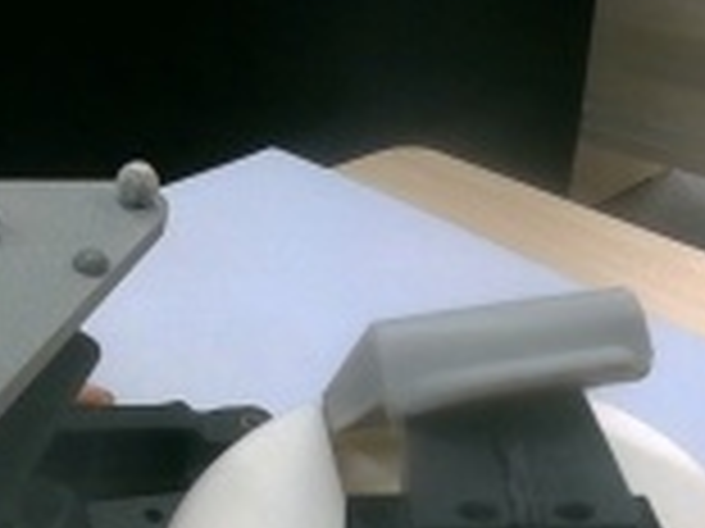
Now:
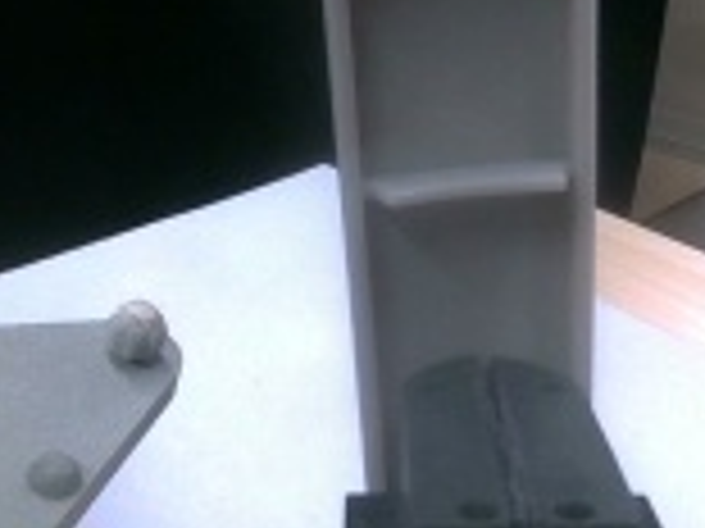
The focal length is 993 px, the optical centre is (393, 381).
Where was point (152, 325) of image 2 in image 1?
[147, 178]
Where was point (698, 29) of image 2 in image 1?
[627, 27]
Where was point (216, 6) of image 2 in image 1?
[164, 5]
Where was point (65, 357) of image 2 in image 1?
[89, 200]
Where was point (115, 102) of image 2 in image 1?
[70, 96]
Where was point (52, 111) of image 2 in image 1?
[9, 105]
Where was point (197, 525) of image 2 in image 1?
hidden
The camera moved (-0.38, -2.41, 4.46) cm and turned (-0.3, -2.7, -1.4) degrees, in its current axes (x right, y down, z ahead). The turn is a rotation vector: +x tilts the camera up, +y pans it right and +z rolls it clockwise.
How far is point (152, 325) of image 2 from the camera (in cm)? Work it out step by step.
Match in image 1: (147, 178)
Lens distortion: small
Corrected for the turn = (147, 178) rotated by (0.3, 2.7, 1.4) degrees = (201, 169)
Disparity in y = 169 - 325 = -156 px
Pixels from centre = 169 - 381 = -212 px
Depth = (focal length · move down - pixels from centre · move ahead) / disparity = (993 · (-2.41) - (-212) · 4.46) / (-156) = (-2393.13 - (-945.52)) / (-156) = -1447.61 / (-156) = 9.3 cm
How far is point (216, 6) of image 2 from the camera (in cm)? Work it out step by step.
Match in image 1: (164, 5)
Lens distortion: small
Corrected for the turn = (164, 5) rotated by (0.3, 2.7, 1.4) degrees = (222, -2)
Disparity in y = -2 - 6 = -8 px, too small to triangulate
Estimated depth ≈ 74.8 cm
